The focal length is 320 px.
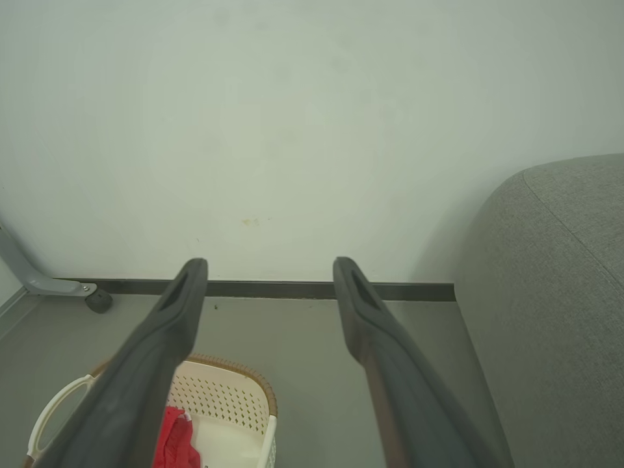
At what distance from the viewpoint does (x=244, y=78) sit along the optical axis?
469 millimetres

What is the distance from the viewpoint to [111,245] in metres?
0.68

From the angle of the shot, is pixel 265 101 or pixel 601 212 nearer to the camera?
pixel 601 212

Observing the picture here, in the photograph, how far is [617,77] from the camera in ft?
1.36

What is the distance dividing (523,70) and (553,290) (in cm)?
28.8

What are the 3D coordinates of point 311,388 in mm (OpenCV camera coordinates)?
(1, 265, 526)

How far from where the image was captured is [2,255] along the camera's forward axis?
0.66 meters

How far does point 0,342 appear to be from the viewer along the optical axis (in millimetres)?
658

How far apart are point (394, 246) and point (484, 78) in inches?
11.26

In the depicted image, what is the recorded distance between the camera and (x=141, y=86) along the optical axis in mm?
488

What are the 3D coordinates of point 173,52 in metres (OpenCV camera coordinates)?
(-0.201, -0.264, 0.459)

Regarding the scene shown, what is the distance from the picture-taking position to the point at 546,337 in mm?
295

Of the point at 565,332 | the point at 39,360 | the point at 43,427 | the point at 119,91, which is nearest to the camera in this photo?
the point at 565,332

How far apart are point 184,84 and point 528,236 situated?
500 mm

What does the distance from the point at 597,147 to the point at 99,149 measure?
30.92 inches

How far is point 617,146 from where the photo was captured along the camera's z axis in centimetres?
45.7

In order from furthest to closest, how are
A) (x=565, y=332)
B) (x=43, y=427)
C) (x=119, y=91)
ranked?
(x=119, y=91) > (x=43, y=427) > (x=565, y=332)

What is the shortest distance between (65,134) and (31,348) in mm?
492

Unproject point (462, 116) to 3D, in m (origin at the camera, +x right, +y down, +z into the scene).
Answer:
(0.206, -0.161, 0.464)

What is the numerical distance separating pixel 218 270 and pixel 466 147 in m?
0.52

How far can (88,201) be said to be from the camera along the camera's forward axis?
624 mm

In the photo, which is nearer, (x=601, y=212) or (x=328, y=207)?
(x=601, y=212)

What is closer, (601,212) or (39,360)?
(601,212)
